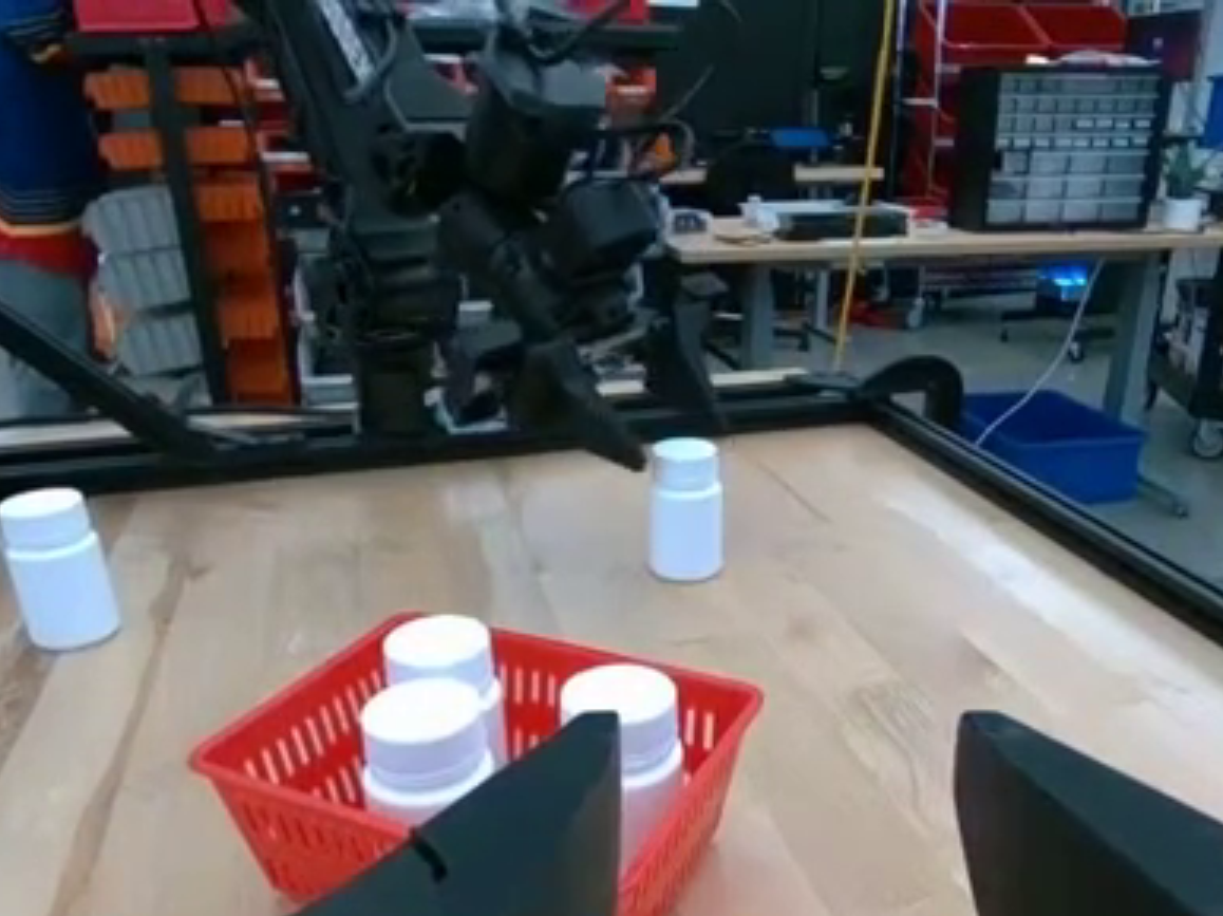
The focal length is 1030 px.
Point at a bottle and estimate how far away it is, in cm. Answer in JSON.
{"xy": [52, 543], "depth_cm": 46.2}
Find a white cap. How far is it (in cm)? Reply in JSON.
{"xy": [438, 648], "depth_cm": 34.1}
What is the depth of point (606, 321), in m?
0.569
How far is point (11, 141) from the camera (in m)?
2.295
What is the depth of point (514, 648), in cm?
38.1
